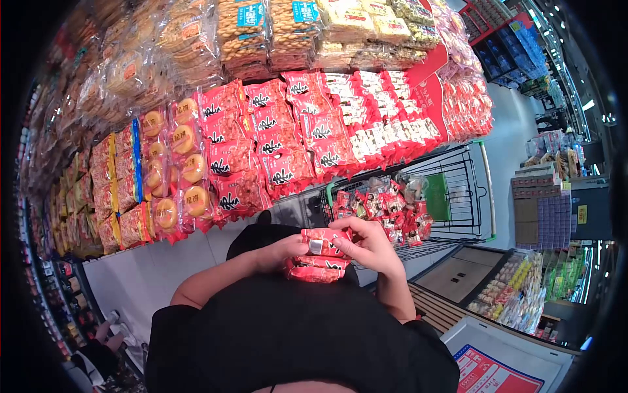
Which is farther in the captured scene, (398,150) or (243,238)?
(243,238)

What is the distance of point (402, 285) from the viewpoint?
332 mm

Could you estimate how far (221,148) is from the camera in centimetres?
32.6

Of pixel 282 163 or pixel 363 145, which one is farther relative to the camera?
pixel 363 145

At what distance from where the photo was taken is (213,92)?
1.058ft

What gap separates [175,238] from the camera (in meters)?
0.329

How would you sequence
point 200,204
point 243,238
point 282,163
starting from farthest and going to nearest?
point 243,238
point 282,163
point 200,204

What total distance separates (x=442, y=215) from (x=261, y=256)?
102.4 cm

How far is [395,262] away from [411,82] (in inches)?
21.17

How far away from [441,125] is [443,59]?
196 millimetres

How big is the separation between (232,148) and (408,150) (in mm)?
439

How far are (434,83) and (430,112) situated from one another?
0.302 ft

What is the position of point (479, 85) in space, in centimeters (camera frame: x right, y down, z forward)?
(77.7, -53.3, 63.0)

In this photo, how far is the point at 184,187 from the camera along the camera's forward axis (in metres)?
0.325

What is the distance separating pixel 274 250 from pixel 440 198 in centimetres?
100.1

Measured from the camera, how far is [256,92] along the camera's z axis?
39.7 centimetres

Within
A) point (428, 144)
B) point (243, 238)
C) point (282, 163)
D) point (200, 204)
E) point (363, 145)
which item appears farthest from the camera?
point (243, 238)

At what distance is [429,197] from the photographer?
3.320ft

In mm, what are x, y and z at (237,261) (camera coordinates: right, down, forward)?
(-152, 123, 332)

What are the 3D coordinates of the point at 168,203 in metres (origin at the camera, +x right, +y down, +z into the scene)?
(-0.273, 0.016, 0.287)

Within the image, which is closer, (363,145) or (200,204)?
(200,204)

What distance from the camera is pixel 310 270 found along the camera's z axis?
0.999 ft

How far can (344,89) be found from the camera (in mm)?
476
